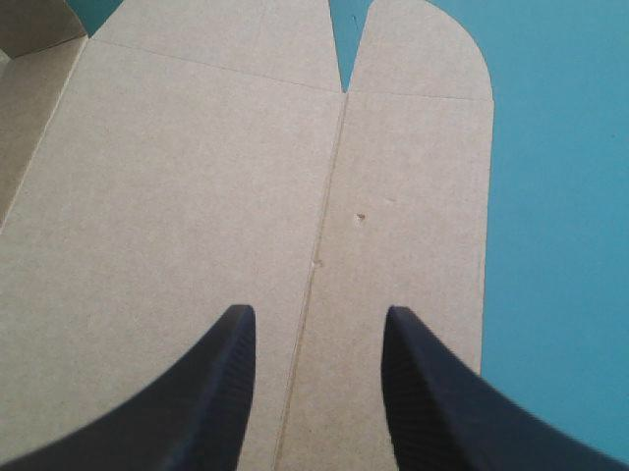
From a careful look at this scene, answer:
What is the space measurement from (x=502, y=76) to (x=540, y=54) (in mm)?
31

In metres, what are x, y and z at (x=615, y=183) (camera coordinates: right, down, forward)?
(0.181, -0.018, 0.294)

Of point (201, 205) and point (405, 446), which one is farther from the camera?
point (201, 205)

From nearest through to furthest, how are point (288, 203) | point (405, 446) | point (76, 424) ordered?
point (405, 446) → point (76, 424) → point (288, 203)

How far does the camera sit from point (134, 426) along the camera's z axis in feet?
0.23

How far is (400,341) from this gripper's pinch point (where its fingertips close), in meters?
0.03

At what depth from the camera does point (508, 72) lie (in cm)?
33.2

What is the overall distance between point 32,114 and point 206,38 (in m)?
0.13

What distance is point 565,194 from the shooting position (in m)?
0.29

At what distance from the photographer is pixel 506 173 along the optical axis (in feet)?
1.00

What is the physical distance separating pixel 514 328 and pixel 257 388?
145 mm

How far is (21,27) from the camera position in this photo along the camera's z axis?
333 millimetres

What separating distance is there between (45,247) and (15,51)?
0.15 m

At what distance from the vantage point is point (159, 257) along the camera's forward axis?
0.30 metres

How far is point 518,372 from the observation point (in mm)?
260

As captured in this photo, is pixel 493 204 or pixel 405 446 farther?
pixel 493 204

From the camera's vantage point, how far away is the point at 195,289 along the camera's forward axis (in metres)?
0.29

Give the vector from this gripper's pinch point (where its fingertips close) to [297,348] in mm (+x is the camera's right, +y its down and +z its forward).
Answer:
(-11, 45, 153)

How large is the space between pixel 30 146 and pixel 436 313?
0.28 metres

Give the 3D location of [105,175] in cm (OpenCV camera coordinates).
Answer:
(-13.5, -2.4, 31.7)

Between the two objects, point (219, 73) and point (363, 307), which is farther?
point (219, 73)

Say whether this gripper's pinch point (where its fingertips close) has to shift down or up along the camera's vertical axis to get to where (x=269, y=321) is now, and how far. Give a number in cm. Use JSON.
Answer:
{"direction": "down", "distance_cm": 3.1}

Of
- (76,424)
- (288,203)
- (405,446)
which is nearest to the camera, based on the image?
(405,446)

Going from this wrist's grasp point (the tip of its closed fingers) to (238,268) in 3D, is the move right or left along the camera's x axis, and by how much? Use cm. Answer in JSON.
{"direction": "left", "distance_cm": 4.7}

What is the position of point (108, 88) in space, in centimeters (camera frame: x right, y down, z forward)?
(-14.4, -8.7, 34.4)

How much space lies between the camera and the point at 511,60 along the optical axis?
1.098 ft

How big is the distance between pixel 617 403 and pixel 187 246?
0.828 ft
